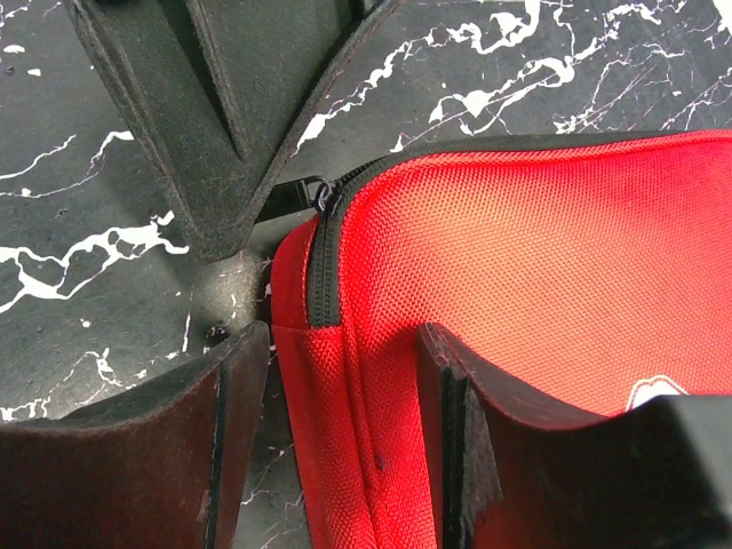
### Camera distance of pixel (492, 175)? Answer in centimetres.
about 16.3cm

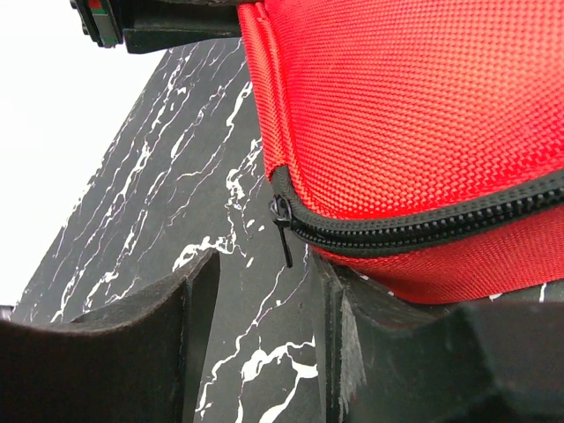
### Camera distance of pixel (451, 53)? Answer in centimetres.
about 9.6cm

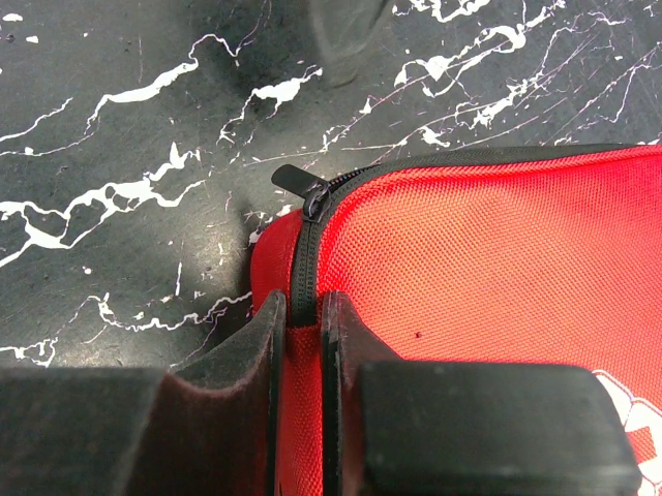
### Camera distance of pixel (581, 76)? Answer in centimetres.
about 31.4cm

